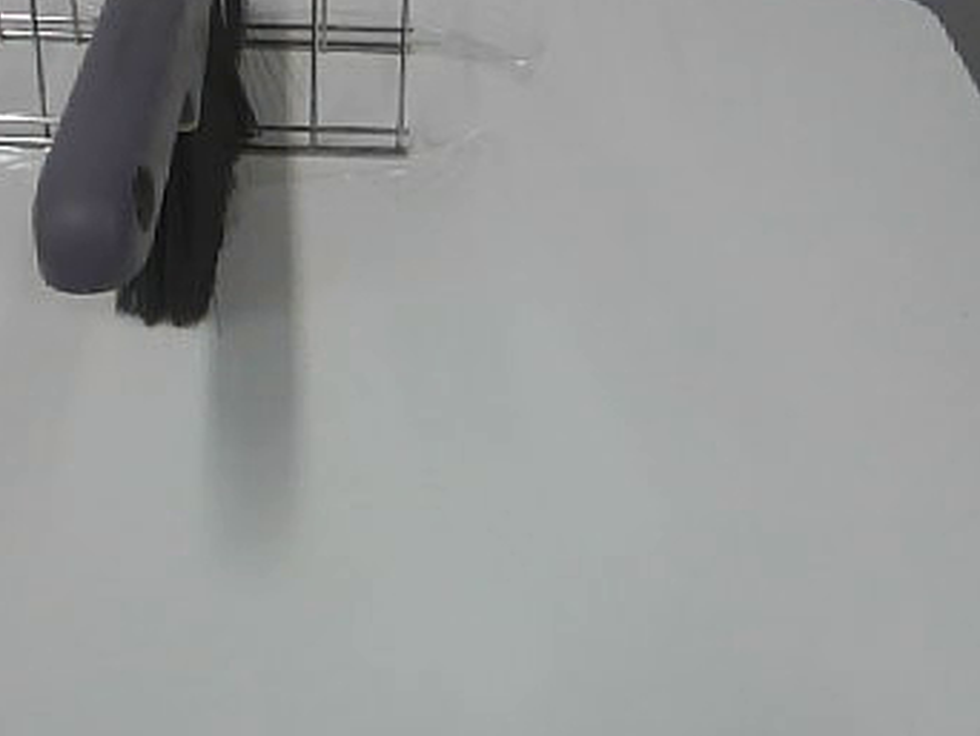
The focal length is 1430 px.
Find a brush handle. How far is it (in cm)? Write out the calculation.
Position in the image: (136, 93)
Edges: (73, 91), (176, 128)
Size in pixels = √((176 − 73)² + (128 − 91)²) = 109 px
Actual size ≈ 2.8 cm
Distance from the camera = focal length × actual size / size in pixels = 1430 × 2.8 / 109 = 36.7 cm
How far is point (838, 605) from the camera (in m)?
0.44
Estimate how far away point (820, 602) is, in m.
0.45
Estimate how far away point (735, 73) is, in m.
0.65
